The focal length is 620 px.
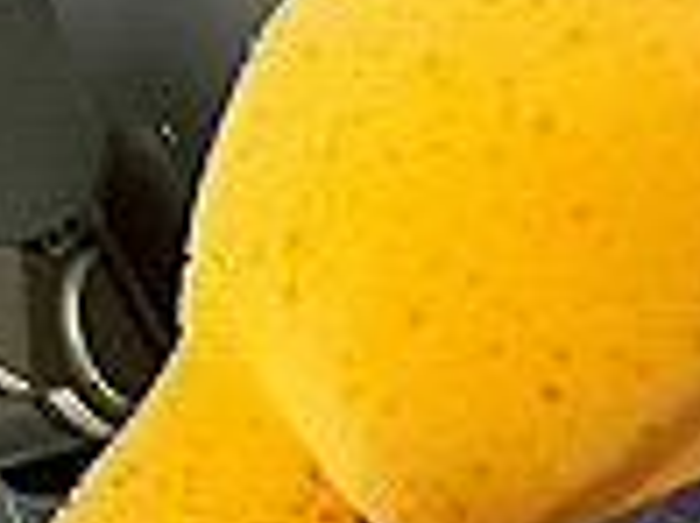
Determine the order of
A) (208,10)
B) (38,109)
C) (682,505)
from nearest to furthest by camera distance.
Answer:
(208,10), (38,109), (682,505)

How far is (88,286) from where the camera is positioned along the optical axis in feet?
1.09

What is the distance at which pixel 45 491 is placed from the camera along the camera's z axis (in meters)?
0.44

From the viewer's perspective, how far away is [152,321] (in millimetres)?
351

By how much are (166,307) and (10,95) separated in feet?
0.70

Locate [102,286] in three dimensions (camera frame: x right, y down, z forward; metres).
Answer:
(-0.140, 0.014, 0.340)

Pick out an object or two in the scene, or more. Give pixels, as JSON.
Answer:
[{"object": "sponge", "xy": [526, 229]}]

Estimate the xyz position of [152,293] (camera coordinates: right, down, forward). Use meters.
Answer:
(-0.114, 0.018, 0.349)

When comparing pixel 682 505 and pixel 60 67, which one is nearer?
pixel 60 67

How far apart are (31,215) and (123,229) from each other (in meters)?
0.14

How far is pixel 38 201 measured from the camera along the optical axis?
43.2 centimetres

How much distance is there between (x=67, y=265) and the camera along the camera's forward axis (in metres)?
0.33

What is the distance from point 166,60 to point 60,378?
0.611 ft

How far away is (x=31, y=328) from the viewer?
0.30 metres

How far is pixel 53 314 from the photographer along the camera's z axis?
1.033 feet

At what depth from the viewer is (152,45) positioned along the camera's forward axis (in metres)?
0.35

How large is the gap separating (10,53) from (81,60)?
97 millimetres
